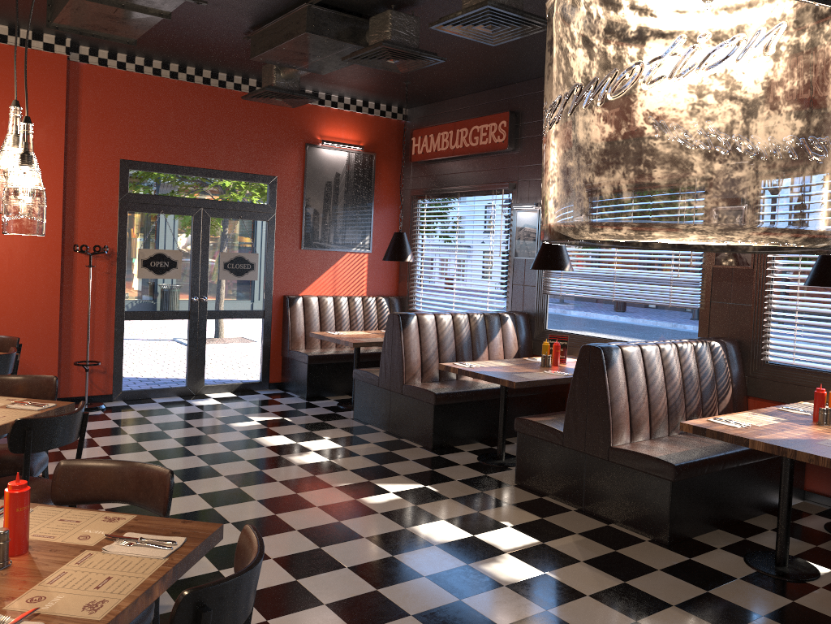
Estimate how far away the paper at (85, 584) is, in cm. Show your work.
Edges: (6, 607), (164, 559)
True size ≈ 44.8 cm
Apparent size = √((164 - 6)² + (607 - 559)²) = 165 px
Focal length ≈ 720 px
Distance from the camera = focal length · true size / apparent size = 720 · 44.8 / 165 = 195.5 cm
